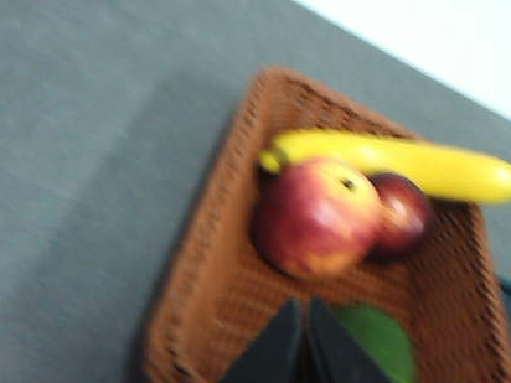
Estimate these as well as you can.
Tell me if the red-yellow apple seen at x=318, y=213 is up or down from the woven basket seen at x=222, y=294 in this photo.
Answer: up
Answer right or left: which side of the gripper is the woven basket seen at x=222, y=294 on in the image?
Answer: left
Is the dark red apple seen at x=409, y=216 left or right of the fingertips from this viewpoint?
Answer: right
